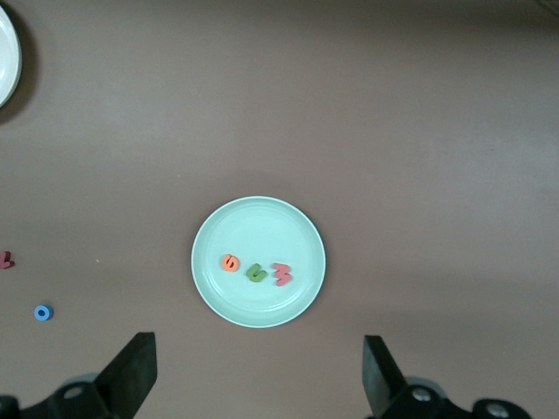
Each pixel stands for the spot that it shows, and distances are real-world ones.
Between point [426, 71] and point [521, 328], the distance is 41.8 cm.
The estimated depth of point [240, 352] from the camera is 55.8 cm.
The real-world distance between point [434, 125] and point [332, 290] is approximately 29.0 cm.
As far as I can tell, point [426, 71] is 51.0 cm from the camera.
